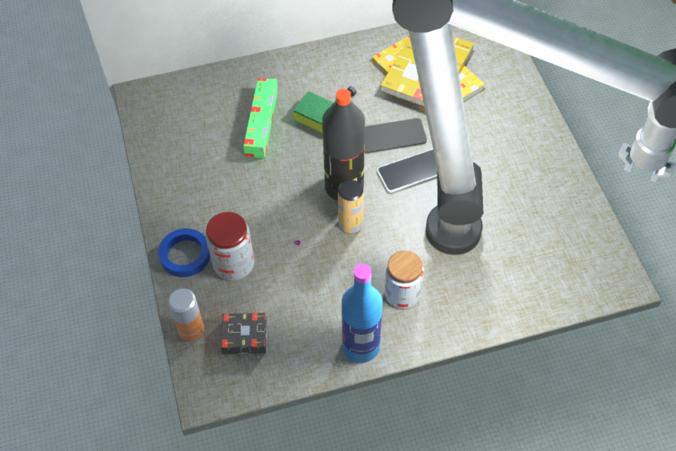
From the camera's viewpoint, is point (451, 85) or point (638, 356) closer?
point (451, 85)

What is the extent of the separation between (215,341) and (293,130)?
56.4 cm

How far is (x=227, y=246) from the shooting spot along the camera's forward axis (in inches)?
72.36

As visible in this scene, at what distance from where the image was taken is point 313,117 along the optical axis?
84.24 inches

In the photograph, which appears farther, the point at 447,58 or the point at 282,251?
the point at 282,251

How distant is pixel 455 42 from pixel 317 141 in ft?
1.41

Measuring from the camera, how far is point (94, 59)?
10.760 ft

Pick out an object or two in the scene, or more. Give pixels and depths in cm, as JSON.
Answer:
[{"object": "jar", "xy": [403, 279], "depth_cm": 181.0}]

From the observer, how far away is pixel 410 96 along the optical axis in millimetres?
2163

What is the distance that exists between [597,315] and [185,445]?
1.20 meters

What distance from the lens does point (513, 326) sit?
6.181ft

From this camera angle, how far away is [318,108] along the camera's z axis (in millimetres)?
2153

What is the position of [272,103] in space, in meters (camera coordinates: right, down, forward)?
(-0.153, -0.287, 2.170)

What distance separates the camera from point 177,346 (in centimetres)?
187.0

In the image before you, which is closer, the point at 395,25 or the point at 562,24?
the point at 562,24

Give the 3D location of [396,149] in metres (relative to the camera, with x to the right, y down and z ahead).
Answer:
(0.134, -0.175, 2.132)

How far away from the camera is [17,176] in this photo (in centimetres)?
300.7

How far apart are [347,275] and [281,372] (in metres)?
0.26
